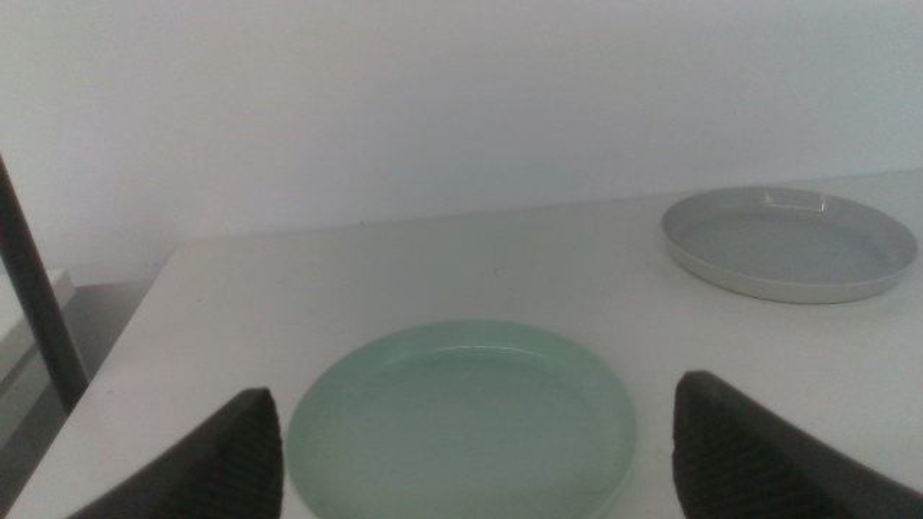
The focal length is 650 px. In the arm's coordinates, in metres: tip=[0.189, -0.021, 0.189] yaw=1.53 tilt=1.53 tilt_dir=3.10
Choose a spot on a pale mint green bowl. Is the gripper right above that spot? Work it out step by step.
Pale mint green bowl: at (462, 418)
Where the gripper would land: below the picture
Offset right in the picture: about -0.011 m
Offset up in the picture: about 0.211 m
Picture right, in the arm's axes = (cos(yaw), sin(yaw)) = (cos(1.53), sin(1.53)) = (0.041, 0.999)
Picture up, in the arm's axes = (-sin(yaw), cos(yaw)) = (-0.999, 0.041)
Move = offset right * picture right + offset up * picture up = -0.011 * (0.041, 0.999) + 0.211 * (-0.999, 0.041) = (-0.211, -0.002) m
New position = tip + move = (0.189, -0.021) + (-0.211, -0.002) = (-0.022, -0.023) m
Length of the move = sqrt((-0.211)^2 + (-0.002)^2) = 0.211 m
Lined up (within 0.02 m)? 0.211 >= 0.02, so no
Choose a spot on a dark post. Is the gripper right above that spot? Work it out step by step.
Dark post: at (36, 289)
Where the gripper would land: below the picture
Offset right in the picture: about -0.271 m
Offset up in the picture: about 0.271 m
Picture right, in the arm's axes = (cos(yaw), sin(yaw)) = (cos(1.53), sin(1.53)) = (0.041, 0.999)
Picture up, in the arm's axes = (-sin(yaw), cos(yaw)) = (-0.999, 0.041)
Move = offset right * picture right + offset up * picture up = -0.271 * (0.041, 0.999) + 0.271 * (-0.999, 0.041) = (-0.282, -0.260) m
New position = tip + move = (0.189, -0.021) + (-0.282, -0.260) = (-0.093, -0.281) m
Length of the move = sqrt((-0.282)^2 + (-0.260)^2) = 0.384 m
Lined up (within 0.02 m)? 0.384 >= 0.02, so no
